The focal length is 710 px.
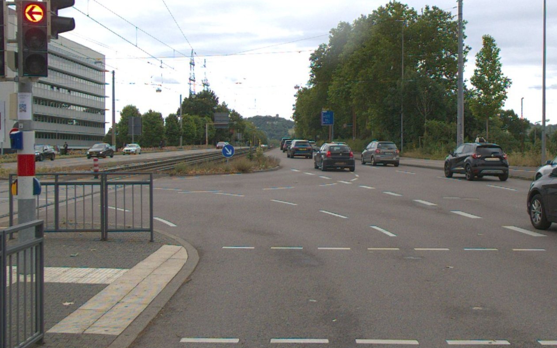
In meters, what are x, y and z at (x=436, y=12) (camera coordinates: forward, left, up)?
(65.88, -14.86, 14.46)

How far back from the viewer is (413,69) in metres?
68.7

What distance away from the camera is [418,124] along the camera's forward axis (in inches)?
2463

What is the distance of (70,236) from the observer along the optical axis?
11255 millimetres

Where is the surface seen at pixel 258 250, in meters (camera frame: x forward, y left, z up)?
(10.54, 0.30, -1.08)

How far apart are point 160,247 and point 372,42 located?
63634 millimetres

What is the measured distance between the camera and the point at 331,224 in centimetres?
1379

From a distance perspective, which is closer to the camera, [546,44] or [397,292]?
[397,292]

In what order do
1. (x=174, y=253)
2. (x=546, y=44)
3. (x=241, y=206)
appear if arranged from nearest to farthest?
(x=174, y=253) < (x=241, y=206) < (x=546, y=44)

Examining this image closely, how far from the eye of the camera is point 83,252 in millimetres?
9949

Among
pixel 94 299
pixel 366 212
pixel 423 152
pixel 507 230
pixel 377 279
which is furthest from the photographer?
pixel 423 152

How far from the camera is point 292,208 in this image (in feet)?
56.0

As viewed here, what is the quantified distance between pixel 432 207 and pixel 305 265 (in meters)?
8.93

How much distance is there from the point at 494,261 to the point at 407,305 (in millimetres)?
2972

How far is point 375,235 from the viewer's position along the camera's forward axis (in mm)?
12157

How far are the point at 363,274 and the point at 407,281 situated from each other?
0.62m

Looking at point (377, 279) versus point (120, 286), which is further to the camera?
point (377, 279)

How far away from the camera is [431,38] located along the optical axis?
67.7m

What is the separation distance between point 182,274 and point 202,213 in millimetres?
7383

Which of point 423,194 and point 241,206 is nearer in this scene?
point 241,206

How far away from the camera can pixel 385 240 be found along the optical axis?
11.5 m

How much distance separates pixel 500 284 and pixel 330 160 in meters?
27.8

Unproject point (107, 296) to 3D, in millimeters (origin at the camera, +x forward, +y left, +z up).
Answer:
(7201, 1697, -1157)
